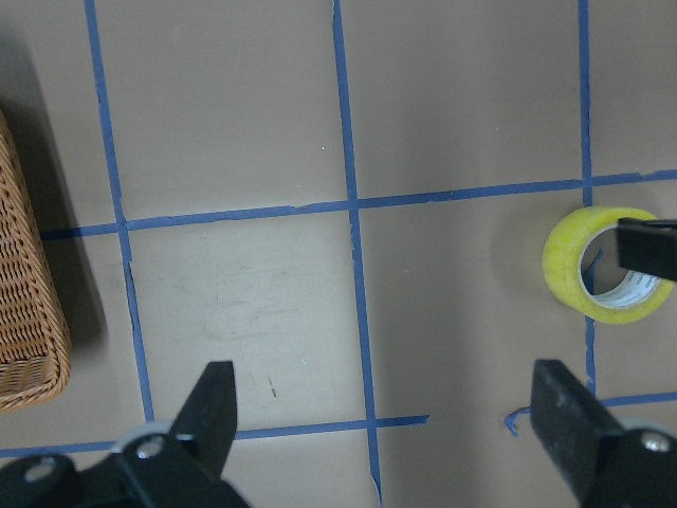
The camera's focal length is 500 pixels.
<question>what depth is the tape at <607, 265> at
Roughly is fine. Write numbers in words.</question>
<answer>Five hundred sixteen millimetres</answer>
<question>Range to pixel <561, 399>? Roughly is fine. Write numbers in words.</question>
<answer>One hundred twenty-four millimetres</answer>
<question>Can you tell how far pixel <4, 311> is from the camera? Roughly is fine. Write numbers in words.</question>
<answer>Five hundred two millimetres</answer>
